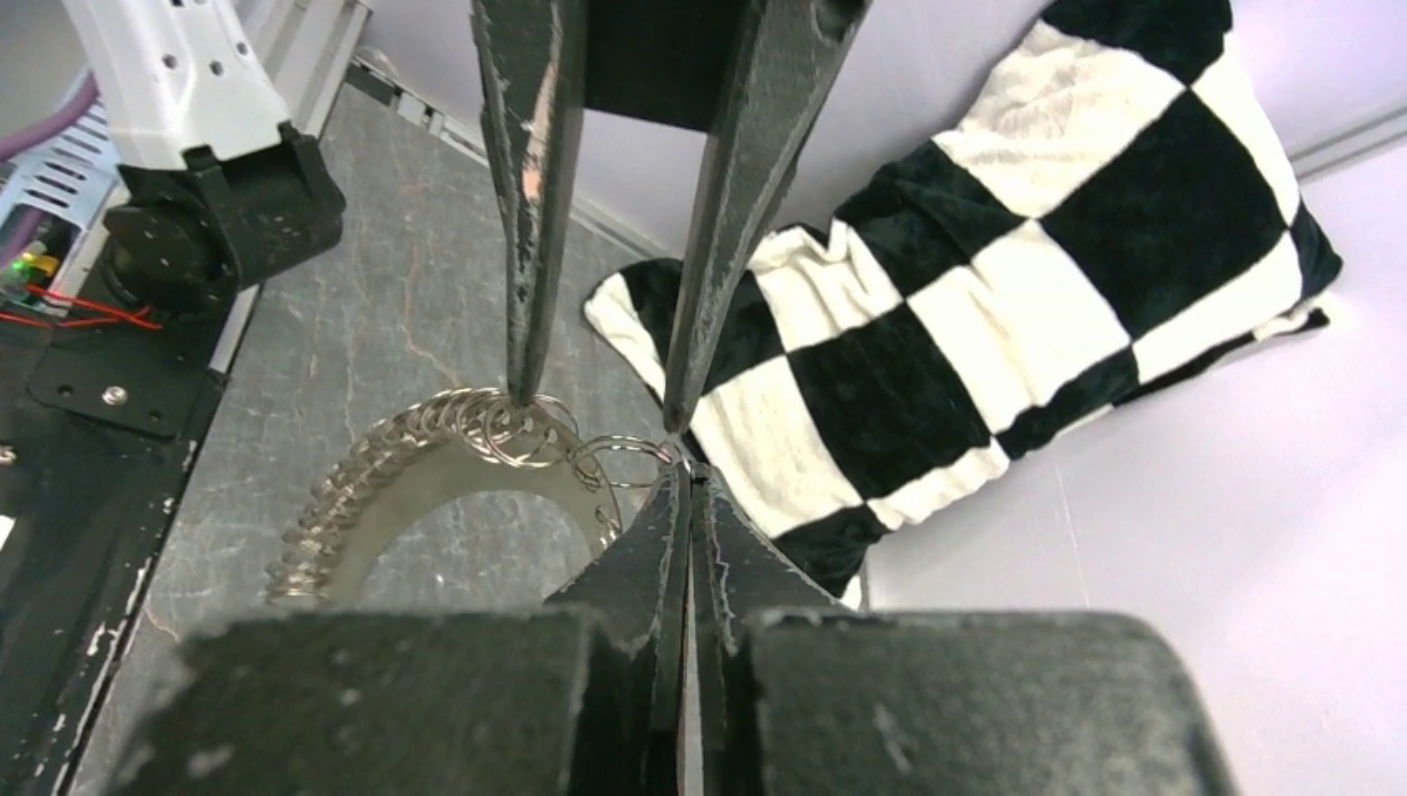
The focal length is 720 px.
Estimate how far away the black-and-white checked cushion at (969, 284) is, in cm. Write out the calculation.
True size ~ 54.4 cm
Endpoints: (695, 437), (1266, 120)
Apparent size = sqrt((1266 - 695)**2 + (437 - 120)**2) = 653 px
Depth = focal length * true size / apparent size = 720 * 54.4 / 653 = 60.0 cm
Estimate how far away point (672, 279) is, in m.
0.72
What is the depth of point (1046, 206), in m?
0.59
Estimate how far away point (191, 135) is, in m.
0.32
